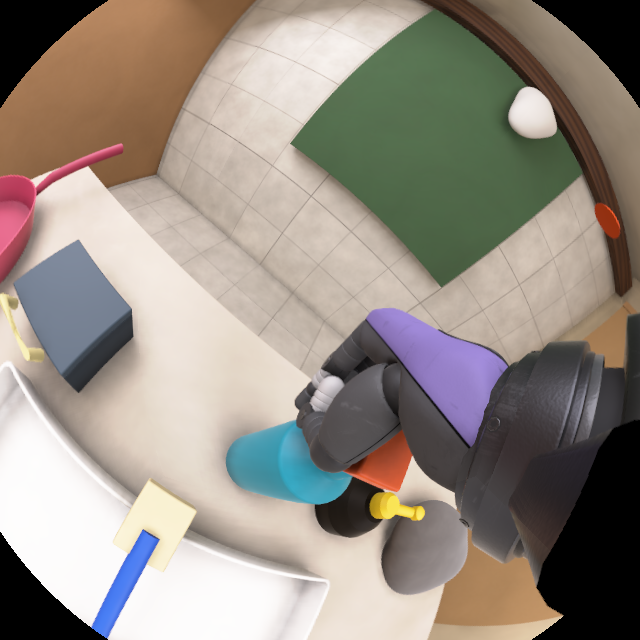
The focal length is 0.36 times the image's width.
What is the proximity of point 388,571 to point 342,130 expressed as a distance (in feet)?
4.769

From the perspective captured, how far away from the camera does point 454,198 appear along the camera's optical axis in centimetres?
86.7

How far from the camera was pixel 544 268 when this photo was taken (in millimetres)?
889

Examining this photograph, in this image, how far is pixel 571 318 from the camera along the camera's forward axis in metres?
0.936

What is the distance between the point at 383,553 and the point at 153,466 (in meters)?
0.361

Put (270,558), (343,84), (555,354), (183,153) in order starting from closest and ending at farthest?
(555,354)
(270,558)
(343,84)
(183,153)

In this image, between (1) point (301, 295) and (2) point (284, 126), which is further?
(1) point (301, 295)

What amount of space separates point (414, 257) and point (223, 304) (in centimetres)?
107.7

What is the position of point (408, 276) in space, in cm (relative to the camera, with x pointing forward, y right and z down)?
(125.5, 51.2, -25.1)

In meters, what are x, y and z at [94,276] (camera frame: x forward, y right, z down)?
(0.155, -0.234, -0.045)

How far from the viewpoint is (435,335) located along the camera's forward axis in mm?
80

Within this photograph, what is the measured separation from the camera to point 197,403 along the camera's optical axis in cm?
22.8

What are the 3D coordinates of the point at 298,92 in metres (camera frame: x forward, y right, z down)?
(0.792, -0.113, -1.197)

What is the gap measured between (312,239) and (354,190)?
401 mm

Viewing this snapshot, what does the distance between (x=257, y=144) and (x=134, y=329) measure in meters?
1.312

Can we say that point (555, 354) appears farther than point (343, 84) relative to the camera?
No

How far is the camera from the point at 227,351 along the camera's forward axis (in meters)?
0.289

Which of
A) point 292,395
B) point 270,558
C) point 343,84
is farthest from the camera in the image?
point 343,84

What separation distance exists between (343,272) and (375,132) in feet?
2.697

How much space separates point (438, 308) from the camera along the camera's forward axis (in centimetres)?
130.3

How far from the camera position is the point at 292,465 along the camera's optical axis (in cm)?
12.8

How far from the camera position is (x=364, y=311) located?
1.488 m

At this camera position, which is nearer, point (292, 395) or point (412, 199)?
point (292, 395)
